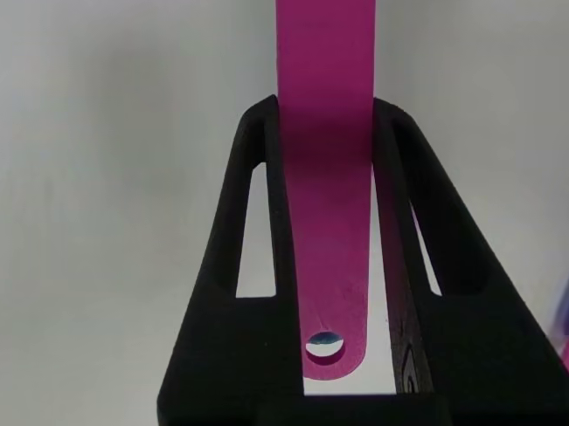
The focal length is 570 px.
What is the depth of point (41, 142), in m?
0.174
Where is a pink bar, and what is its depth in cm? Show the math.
Location: (326, 6)
Endpoints: (279, 106), (372, 106)
Size in pixels = 372 - 279 = 93 px
True size ≈ 2.0 cm
Depth = focal length * true size / size in pixels = 570 * 2.0 / 93 = 12.3 cm
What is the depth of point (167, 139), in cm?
17.8
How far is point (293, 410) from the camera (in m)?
0.061
